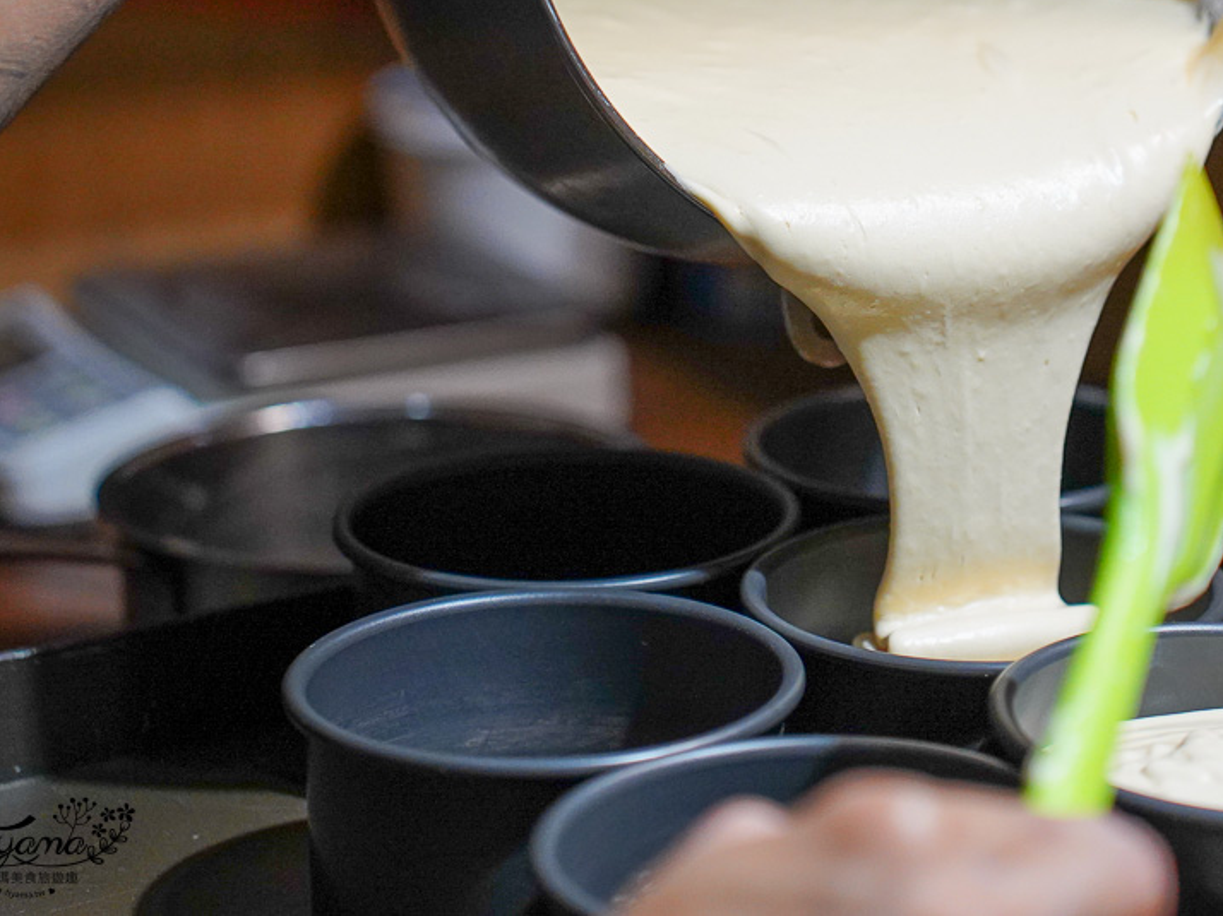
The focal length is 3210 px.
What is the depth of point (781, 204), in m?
0.990
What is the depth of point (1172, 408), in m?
0.862
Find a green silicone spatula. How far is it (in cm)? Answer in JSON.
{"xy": [1155, 487], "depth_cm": 83.9}
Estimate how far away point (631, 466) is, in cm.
113.5
